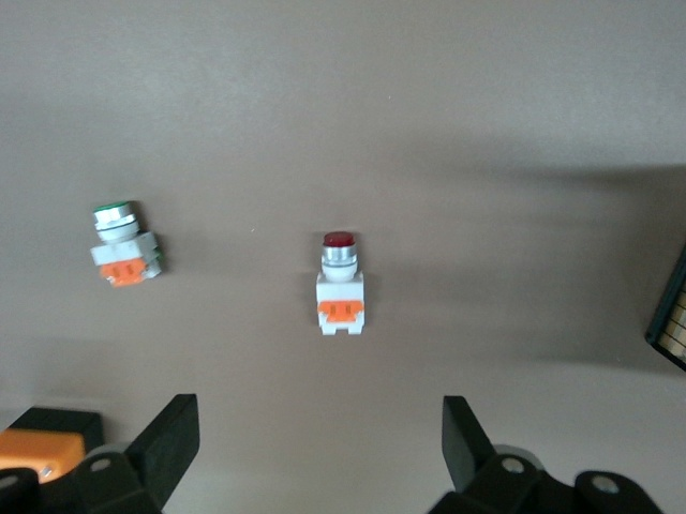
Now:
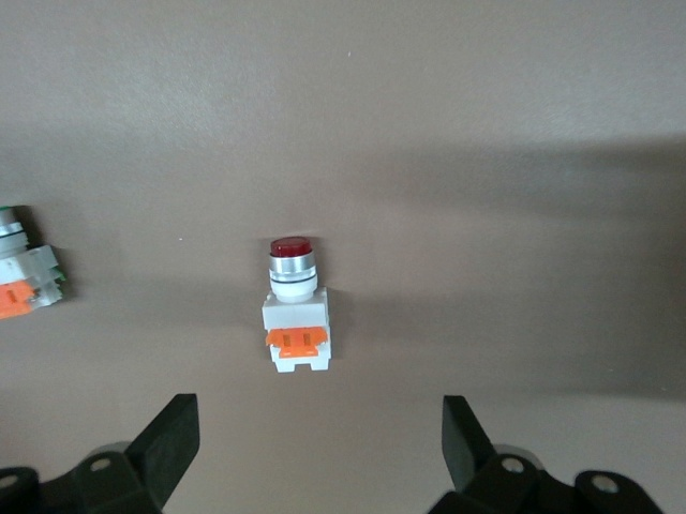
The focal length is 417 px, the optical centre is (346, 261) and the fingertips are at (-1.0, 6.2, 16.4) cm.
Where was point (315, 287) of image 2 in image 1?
[355, 271]
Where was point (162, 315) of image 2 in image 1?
[234, 287]
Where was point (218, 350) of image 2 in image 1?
[276, 316]
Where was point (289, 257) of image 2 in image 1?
[338, 247]
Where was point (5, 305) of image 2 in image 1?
[124, 276]
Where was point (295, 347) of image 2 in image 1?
[338, 315]
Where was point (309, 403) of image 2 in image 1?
[344, 359]
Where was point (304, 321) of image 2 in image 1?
[346, 296]
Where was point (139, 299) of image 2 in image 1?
[218, 274]
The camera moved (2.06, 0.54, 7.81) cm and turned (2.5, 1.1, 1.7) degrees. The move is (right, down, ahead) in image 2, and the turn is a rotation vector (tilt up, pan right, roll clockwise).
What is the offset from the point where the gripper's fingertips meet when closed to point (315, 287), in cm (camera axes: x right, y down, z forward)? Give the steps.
Same point in image 1: (355, 271)
Lens distortion: small
Corrected for the turn = (355, 271) rotated by (-2.5, -1.1, -1.7) degrees = (348, 289)
Shift in x = 348 - 315 = 33 px
Pixels from centre = 348 - 346 = 2 px
Depth = (focal length * move right - pixels from centre * move ahead) / shift = (417 * 2.06 - 2 * 7.81) / 33 = (859.02 - 15.62) / 33 = 843.4 / 33 = 25.6 cm
Right of the camera = (x - centre x) * depth / focal length = (315 - 346) * 25.6 / 417 = -1.9 cm
Down from the camera = (y - centre y) * depth / focal length = (287 - 261) * 25.6 / 417 = 1.6 cm
Offset = (right, down, depth) - fingertips = (-1.9, 1.6, 25.6) - (-1.0, 6.2, 16.4) = (-0.9, -4.6, 9.2) cm
Is that point where the fingertips would close? no
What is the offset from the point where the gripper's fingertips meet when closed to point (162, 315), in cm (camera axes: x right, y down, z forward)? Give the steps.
Same point in image 1: (234, 287)
Lens distortion: small
Corrected for the turn = (234, 287) rotated by (-2.5, -1.1, -1.7) degrees = (226, 309)
Shift in x = 226 - 162 = 64 px
Pixels from centre = 226 - 346 = -120 px
Depth = (focal length * move right - pixels from centre * move ahead) / shift = (417 * 2.06 - (-120) * 7.81) / 64 = (859.02 - (-937.2)) / 64 = 1796.22 / 64 = 28.1 cm
Right of the camera = (x - centre x) * depth / focal length = (162 - 346) * 28.1 / 417 = -12.4 cm
Down from the camera = (y - centre y) * depth / focal length = (315 - 261) * 28.1 / 417 = 3.6 cm
Offset = (right, down, depth) - fingertips = (-12.4, 3.6, 28.1) - (-1.0, 6.2, 16.4) = (-11.4, -2.6, 11.7) cm
Is that point where the fingertips would close? no
